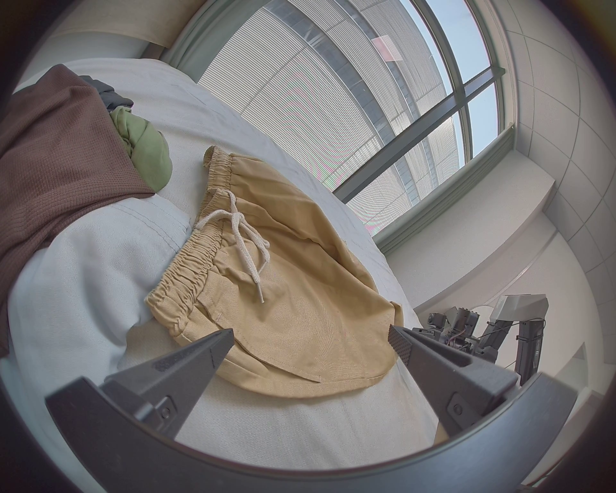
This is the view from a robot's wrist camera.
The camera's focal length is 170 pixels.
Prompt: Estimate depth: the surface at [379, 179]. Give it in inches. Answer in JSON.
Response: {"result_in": 54.0}

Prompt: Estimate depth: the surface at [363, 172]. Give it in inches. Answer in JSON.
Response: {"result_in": 50.6}

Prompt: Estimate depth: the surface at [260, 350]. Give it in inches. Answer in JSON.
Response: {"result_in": 5.1}

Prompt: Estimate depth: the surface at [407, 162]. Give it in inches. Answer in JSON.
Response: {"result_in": 50.6}

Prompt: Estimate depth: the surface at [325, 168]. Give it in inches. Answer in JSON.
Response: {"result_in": 48.5}

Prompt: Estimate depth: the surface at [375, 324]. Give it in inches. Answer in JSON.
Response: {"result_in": 11.9}

